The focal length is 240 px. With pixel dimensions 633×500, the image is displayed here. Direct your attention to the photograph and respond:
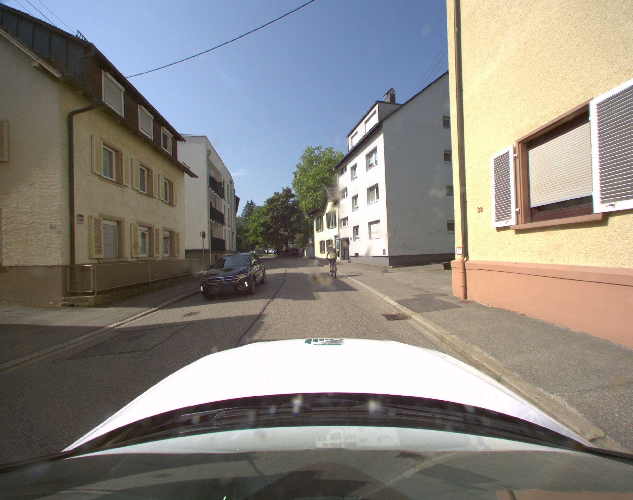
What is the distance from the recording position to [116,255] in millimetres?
9465

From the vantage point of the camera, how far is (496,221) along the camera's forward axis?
4973 mm

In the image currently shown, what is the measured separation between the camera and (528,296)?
167 inches

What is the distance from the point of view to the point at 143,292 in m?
9.26

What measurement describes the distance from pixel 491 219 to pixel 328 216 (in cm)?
2429

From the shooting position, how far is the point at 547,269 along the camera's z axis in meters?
3.85

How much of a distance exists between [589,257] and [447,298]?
318 cm

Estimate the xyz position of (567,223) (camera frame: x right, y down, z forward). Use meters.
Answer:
(3.78, -0.38, 3.63)

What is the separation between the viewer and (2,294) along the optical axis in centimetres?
718

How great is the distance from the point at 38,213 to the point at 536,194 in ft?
41.8

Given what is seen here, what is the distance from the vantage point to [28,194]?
717 centimetres

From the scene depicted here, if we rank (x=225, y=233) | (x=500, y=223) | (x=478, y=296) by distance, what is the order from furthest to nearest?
(x=225, y=233), (x=478, y=296), (x=500, y=223)

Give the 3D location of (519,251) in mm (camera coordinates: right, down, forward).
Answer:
(3795, 51, 4534)

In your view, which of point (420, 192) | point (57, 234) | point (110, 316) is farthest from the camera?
point (420, 192)

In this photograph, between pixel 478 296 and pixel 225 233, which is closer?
pixel 478 296

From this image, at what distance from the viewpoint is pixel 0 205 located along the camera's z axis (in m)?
7.19

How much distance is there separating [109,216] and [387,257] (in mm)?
15429

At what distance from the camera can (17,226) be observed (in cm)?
714

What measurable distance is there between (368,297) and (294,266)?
1556cm

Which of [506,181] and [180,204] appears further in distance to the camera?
[180,204]

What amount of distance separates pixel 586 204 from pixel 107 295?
11.5 metres

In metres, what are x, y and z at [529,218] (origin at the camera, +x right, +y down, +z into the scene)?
(3.92, -0.56, 4.46)

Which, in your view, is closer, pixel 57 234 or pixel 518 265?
pixel 518 265
